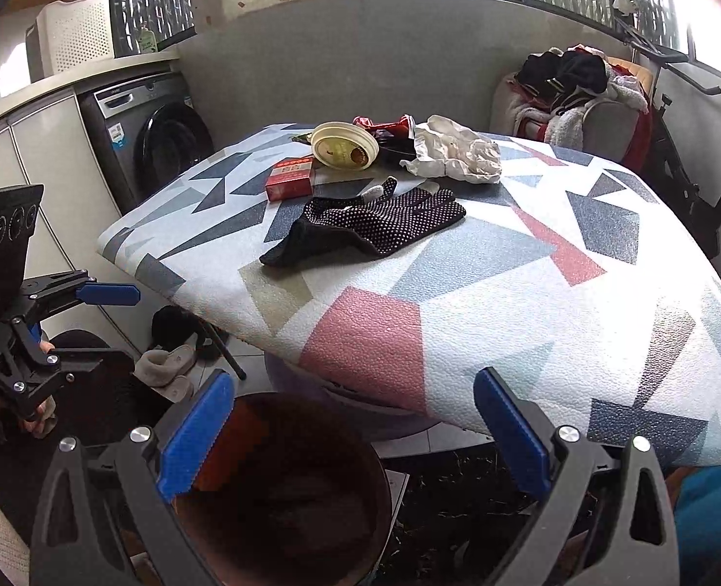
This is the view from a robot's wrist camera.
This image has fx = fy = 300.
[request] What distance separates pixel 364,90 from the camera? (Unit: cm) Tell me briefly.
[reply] 106.8 cm from the camera.
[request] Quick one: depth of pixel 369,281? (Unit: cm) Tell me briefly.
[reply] Somewhere near 22.1 cm.
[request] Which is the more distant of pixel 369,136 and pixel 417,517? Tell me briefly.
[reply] pixel 417,517
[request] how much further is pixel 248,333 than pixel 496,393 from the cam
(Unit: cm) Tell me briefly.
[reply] Looks like 11.5 cm.
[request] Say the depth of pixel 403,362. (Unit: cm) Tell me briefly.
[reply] Maybe 17.1 cm.
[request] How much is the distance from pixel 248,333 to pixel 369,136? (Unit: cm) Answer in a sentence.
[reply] It's about 26.7 cm.
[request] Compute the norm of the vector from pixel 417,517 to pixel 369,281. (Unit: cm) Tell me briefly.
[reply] About 51.8 cm, straight-line.
